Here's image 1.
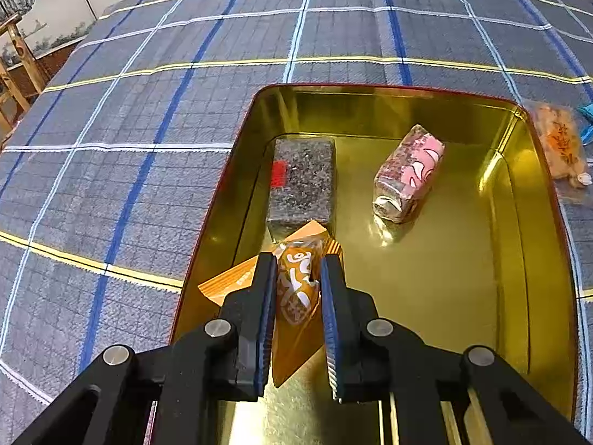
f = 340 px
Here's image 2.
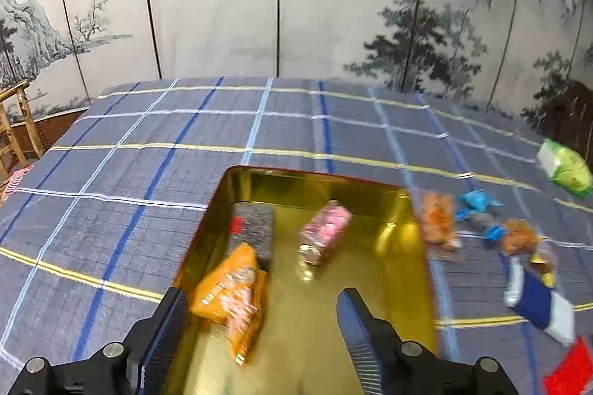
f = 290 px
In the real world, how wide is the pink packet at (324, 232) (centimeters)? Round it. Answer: 3 centimeters
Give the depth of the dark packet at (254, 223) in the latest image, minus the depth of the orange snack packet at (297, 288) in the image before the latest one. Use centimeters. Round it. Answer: 13 centimeters
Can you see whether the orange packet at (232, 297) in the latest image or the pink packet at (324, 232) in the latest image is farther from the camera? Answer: the pink packet
